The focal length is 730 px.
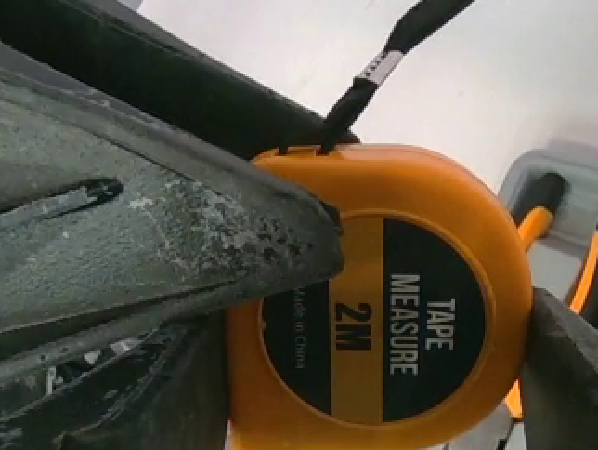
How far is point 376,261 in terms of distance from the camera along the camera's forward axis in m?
0.12

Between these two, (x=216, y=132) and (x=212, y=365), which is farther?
(x=216, y=132)

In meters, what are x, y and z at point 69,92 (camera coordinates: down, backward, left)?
(-0.019, -0.108, 0.033)

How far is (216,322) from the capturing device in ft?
0.41

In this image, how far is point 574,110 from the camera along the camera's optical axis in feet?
1.16

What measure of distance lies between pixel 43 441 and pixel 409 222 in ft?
0.22

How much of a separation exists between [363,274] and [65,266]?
0.05 meters

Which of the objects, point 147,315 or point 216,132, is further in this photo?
point 216,132

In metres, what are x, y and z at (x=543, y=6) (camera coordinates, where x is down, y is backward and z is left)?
(-0.119, -0.381, -0.133)

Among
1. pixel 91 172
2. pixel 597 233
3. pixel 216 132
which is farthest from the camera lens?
pixel 597 233

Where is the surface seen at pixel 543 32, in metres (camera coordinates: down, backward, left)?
(-0.104, -0.376, -0.131)

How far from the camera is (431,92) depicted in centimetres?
41.3

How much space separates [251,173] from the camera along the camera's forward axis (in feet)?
0.36

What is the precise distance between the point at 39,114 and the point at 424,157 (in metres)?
0.06

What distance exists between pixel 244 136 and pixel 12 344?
2.17 inches

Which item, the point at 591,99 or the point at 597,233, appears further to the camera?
the point at 591,99

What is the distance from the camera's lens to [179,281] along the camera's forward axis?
11.6 cm

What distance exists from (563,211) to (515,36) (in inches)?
4.40

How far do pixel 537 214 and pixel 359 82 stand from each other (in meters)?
0.22

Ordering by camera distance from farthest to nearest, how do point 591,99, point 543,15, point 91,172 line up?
point 543,15 → point 591,99 → point 91,172

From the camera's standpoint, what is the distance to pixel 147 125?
0.11 meters

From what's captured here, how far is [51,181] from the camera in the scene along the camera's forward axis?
0.11 m

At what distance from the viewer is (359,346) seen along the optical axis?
0.424 feet
